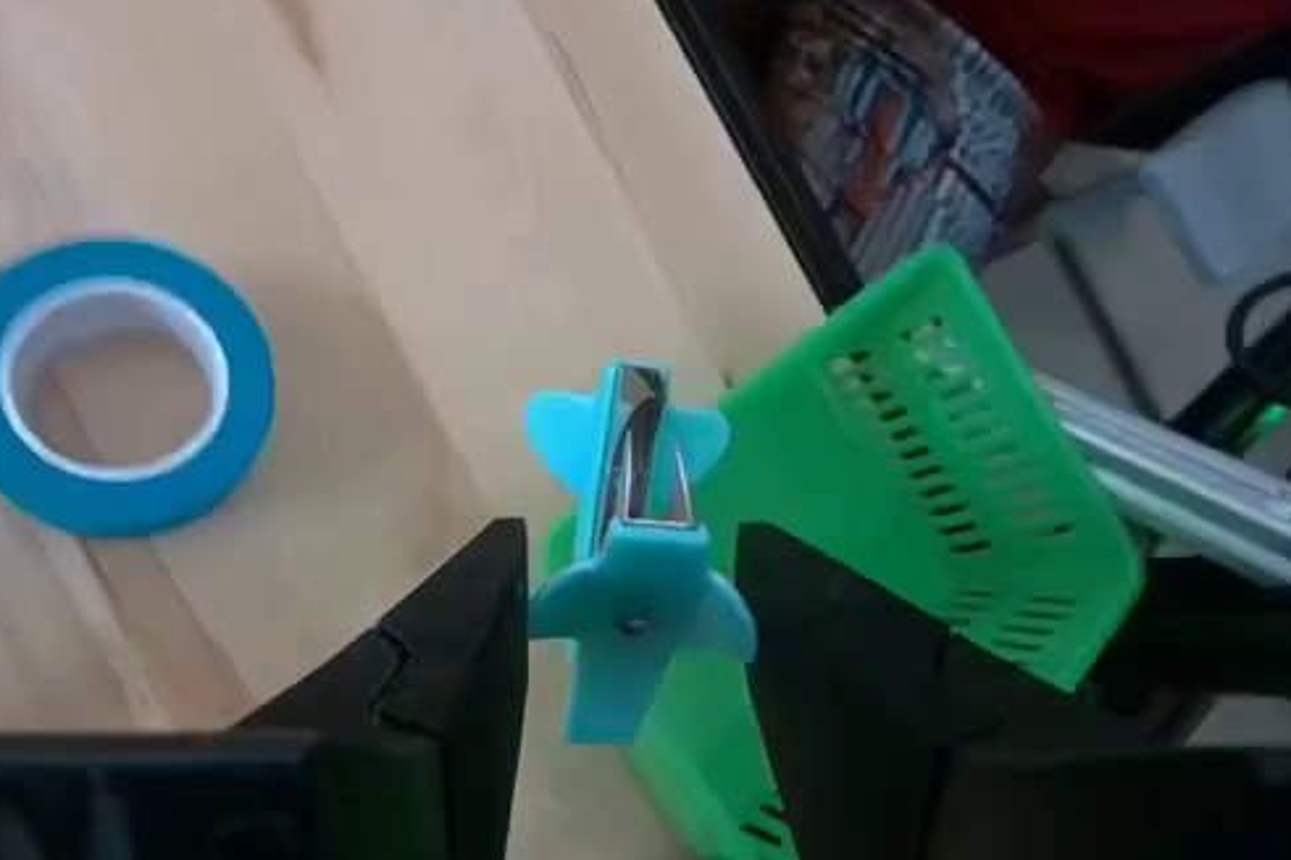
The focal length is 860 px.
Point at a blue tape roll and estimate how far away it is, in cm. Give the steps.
Position in the image: (90, 287)
Edge pixels: (107, 240), (107, 535)
Size in the image = 535 - 240 = 295 px
Real size ≈ 6.5 cm
Depth = focal length * real size / size in the image = 860 * 6.5 / 295 = 18.9 cm
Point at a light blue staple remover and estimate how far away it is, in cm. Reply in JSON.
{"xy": [640, 600], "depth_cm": 9.3}
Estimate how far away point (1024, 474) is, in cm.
25.0
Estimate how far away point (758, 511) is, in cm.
26.7
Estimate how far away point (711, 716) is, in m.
0.248
